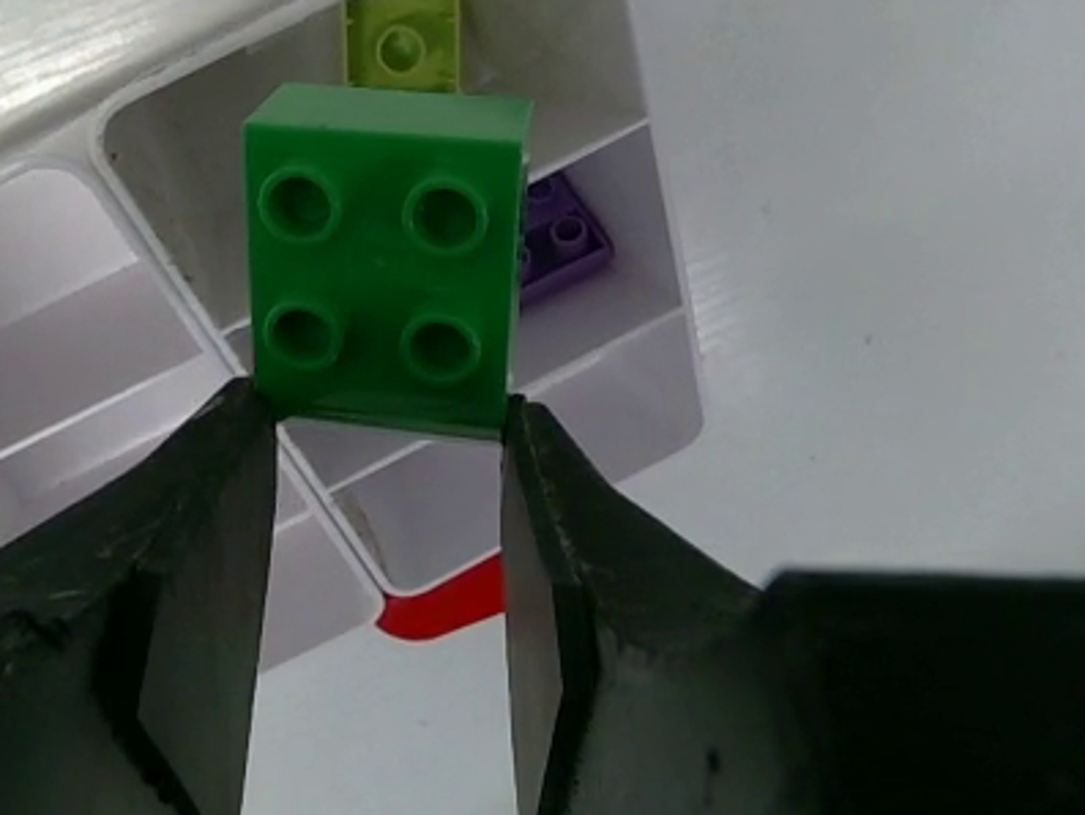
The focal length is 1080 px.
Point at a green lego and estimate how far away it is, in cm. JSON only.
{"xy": [386, 190], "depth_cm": 12.0}
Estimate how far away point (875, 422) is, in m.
0.373
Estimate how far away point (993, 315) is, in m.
0.370
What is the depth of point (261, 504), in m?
0.130
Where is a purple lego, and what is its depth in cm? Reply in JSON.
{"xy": [561, 250], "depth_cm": 27.6}
